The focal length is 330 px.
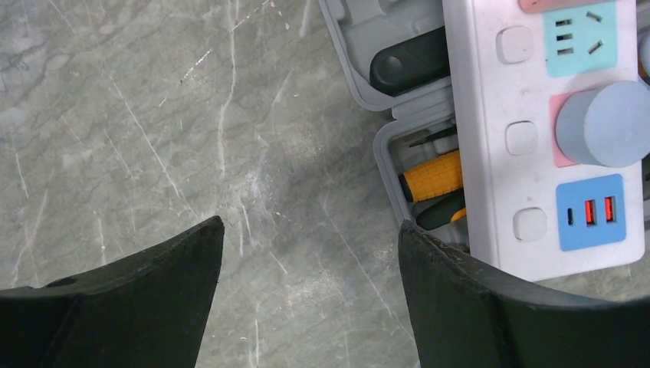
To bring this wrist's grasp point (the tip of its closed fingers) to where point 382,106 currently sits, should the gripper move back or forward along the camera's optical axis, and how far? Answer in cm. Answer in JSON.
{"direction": "forward", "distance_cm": 4.0}

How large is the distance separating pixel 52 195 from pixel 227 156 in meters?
0.127

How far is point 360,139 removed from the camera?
21.6 centimetres

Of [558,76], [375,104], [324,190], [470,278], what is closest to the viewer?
[470,278]

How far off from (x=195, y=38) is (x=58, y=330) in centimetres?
19.7

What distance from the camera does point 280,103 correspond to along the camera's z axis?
0.214 metres

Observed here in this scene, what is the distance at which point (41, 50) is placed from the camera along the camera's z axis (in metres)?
0.213

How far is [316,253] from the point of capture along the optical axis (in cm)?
22.8

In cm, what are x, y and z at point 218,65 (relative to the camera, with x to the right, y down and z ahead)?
(-6.8, -7.7, 21.2)

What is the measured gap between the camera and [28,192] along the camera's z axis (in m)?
0.227

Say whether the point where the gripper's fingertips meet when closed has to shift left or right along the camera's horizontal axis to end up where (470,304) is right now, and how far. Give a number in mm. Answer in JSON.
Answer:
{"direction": "right", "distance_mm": 39}

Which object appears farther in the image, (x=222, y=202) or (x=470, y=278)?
(x=222, y=202)

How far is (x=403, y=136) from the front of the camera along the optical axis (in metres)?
0.194

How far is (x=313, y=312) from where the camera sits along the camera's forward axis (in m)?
0.234

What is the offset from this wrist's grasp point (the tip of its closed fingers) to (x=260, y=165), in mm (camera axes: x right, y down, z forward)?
(-36, -31, 71)

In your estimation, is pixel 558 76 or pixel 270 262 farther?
pixel 270 262

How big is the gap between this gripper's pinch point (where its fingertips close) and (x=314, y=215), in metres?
0.075

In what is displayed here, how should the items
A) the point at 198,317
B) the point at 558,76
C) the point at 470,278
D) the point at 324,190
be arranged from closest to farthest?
the point at 470,278 → the point at 198,317 → the point at 558,76 → the point at 324,190

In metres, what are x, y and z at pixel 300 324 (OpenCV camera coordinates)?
(-0.017, 0.099, 0.236)

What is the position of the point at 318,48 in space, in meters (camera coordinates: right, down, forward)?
(-0.004, -0.087, 0.209)

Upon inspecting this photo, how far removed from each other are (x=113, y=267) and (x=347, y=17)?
186 millimetres

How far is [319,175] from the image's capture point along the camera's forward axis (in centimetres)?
22.0

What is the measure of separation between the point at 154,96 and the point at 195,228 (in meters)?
0.133

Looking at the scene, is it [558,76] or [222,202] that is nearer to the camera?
[558,76]

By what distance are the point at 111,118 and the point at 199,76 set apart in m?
0.066

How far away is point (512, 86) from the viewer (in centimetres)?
15.0
